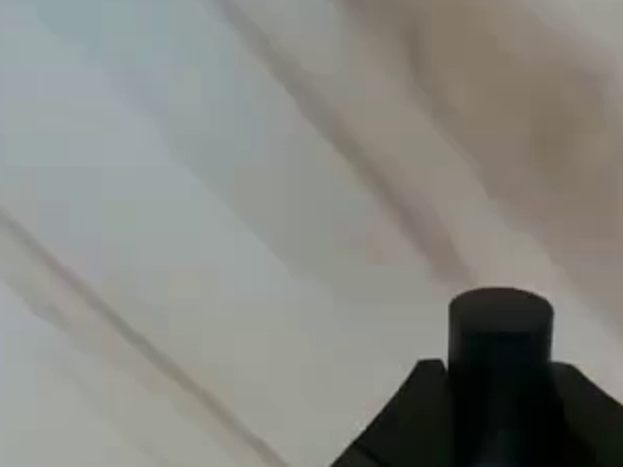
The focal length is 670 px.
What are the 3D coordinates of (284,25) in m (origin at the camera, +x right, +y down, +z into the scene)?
(-0.005, -0.042, 0.143)

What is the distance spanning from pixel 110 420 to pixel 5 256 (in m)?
0.045

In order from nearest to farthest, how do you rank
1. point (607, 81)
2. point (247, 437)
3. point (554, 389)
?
point (554, 389)
point (607, 81)
point (247, 437)

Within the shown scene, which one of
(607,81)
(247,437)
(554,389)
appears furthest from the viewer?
(247,437)

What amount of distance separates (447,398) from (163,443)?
102mm

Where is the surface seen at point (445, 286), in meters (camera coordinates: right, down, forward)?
(0.031, 0.012, 0.153)

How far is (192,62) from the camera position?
0.147m

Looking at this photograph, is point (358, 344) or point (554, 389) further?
point (358, 344)

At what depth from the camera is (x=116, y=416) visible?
0.550 ft

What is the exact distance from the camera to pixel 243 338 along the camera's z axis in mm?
160

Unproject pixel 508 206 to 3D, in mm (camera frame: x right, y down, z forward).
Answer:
(45, -6, 147)

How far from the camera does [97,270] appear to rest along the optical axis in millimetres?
159

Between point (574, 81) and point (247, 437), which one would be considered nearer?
point (574, 81)

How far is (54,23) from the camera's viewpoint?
0.148 metres

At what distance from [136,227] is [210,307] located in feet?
0.078

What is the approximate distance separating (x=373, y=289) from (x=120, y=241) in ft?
0.187

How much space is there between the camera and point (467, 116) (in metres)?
0.143

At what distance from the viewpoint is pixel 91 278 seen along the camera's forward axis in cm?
16.0

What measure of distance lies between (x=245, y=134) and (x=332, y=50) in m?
0.026

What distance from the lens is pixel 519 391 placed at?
8.6 cm

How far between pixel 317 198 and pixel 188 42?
1.62 inches

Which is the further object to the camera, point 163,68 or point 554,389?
point 163,68

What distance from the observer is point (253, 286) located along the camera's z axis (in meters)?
0.157
